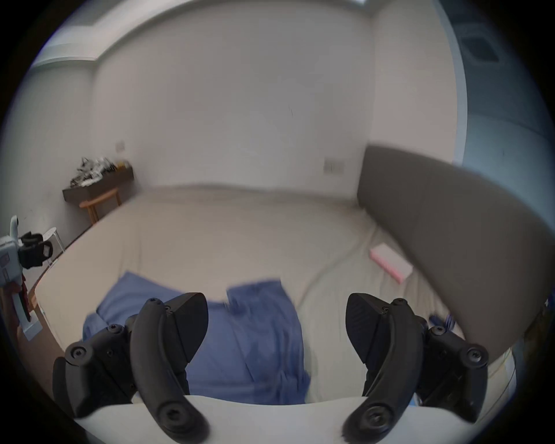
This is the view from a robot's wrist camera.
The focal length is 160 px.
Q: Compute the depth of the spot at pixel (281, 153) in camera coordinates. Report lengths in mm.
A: 1240
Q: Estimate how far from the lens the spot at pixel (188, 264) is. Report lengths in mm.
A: 565
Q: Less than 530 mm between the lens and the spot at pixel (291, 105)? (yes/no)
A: no
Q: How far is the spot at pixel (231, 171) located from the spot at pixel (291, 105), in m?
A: 0.731
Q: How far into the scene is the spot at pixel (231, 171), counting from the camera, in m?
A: 1.312
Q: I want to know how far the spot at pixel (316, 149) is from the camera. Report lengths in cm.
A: 121.1
